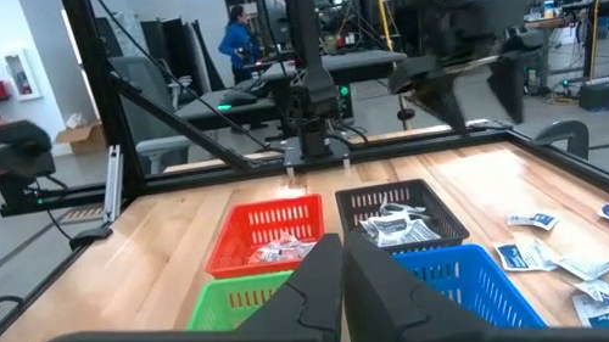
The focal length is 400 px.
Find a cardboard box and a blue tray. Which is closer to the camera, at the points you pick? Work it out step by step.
Cardboard box: at (85, 138), depth ≈ 474.3 cm
Blue tray: at (459, 269), depth ≈ 33.1 cm
Compare the depths: 33.1 < 474.3
Answer: blue tray
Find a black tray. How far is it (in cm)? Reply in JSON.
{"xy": [359, 201], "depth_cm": 48.9}
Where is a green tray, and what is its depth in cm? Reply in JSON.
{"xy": [234, 296], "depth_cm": 34.0}
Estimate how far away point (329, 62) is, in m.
1.27
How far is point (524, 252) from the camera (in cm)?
40.5
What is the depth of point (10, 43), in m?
4.26
